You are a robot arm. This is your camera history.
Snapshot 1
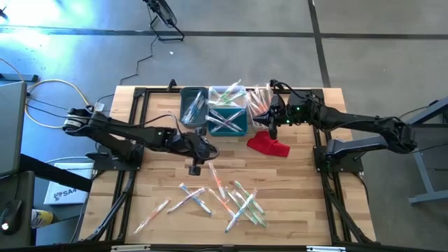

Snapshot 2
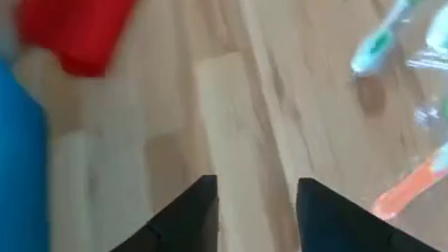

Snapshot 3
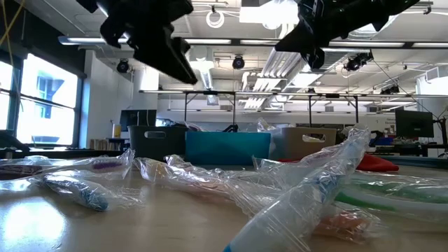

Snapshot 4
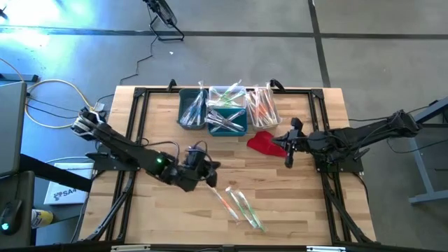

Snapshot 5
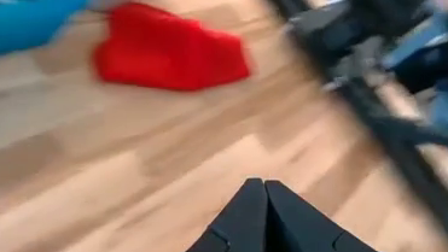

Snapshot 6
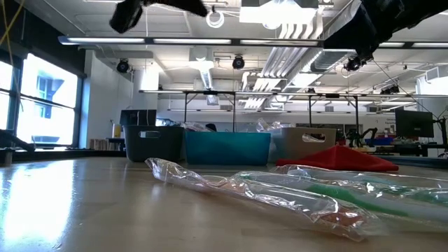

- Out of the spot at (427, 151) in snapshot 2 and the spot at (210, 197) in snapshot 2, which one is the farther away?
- the spot at (427, 151) in snapshot 2
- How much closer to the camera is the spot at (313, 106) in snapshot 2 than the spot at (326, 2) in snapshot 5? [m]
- 0.447 metres
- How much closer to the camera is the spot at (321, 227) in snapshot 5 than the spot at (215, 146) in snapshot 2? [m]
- 0.183 metres
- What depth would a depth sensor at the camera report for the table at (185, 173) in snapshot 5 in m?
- 0.365 metres
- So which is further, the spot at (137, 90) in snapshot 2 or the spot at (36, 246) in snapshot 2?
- the spot at (137, 90) in snapshot 2
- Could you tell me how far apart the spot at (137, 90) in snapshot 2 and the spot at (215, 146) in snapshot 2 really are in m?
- 0.076 metres
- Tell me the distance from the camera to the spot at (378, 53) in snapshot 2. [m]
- 0.258 metres
